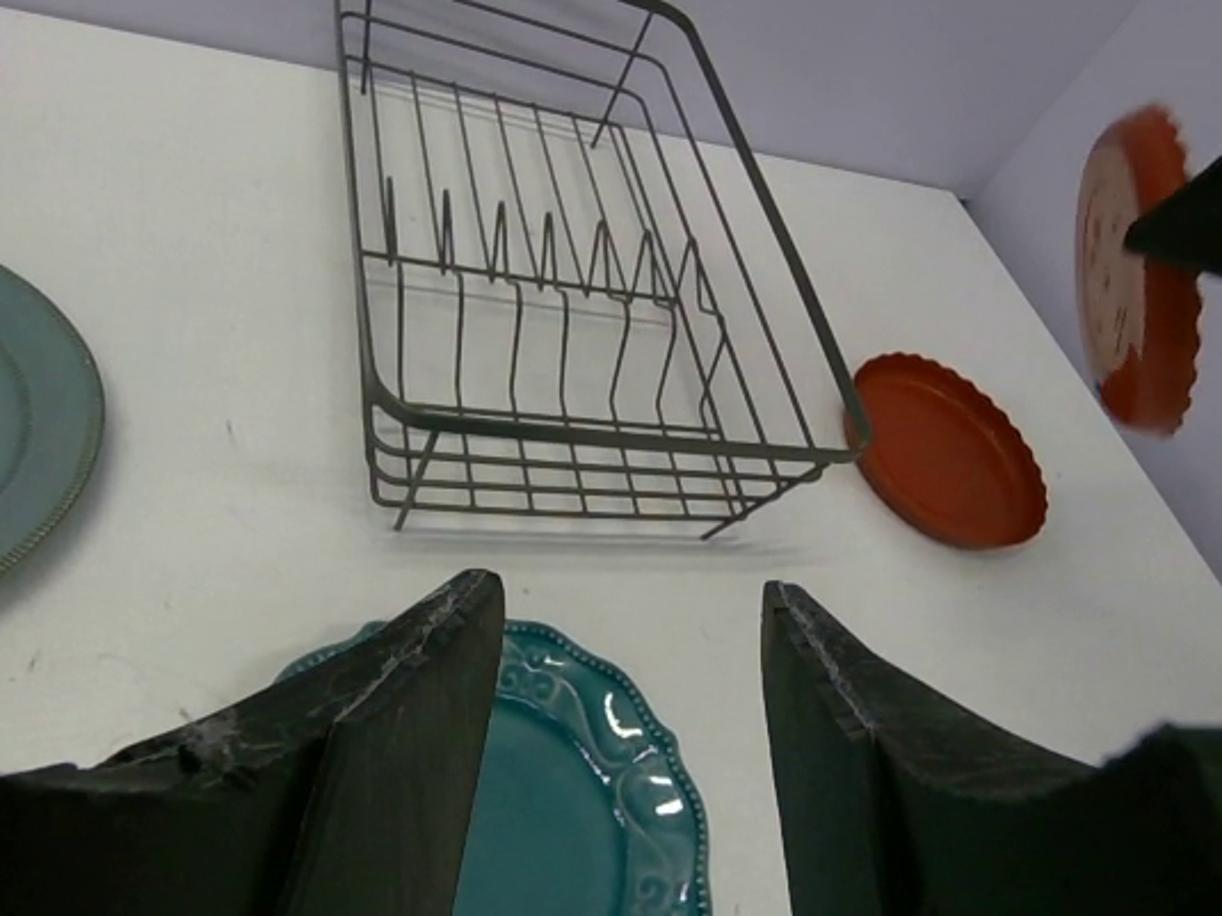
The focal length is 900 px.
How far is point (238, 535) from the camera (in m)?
0.400
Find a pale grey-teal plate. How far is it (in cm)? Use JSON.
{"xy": [14, 375], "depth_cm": 38.5}
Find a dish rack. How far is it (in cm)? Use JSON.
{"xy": [595, 330], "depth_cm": 57.7}
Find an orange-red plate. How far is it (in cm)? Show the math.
Position in the image: (949, 460)
Endpoints: (857, 371), (1027, 540)
Apparent size = √((1027 − 857)² + (540 − 371)²) = 240 px
Physical size ≈ 17.1 cm
Distance from the camera = focal length × physical size ÷ apparent size = 900 × 17.1 ÷ 240 = 64.1 cm
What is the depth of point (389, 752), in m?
0.094
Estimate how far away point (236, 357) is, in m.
0.452
